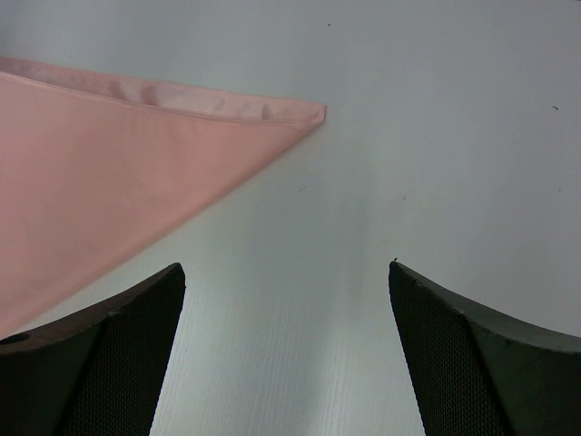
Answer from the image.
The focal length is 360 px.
depth diff the surface at x=197, y=301 - the surface at x=56, y=357: 280 millimeters.
the surface at x=349, y=95 / the surface at x=441, y=220 distance: 164 millimeters.
point-to-point distance the surface at x=325, y=29–the surface at x=87, y=119: 287 millimeters.
